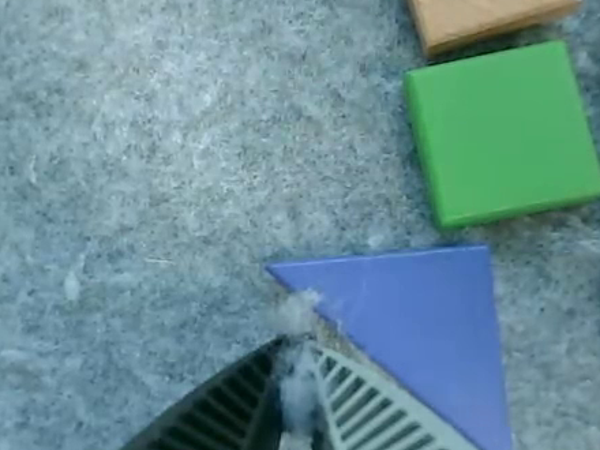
> How broad is the green square?
My estimate is 3.5 cm.
> what is distance between the green square at [505, 143] and the dark blue triangle at [416, 310]
Approximately 4.0 cm.
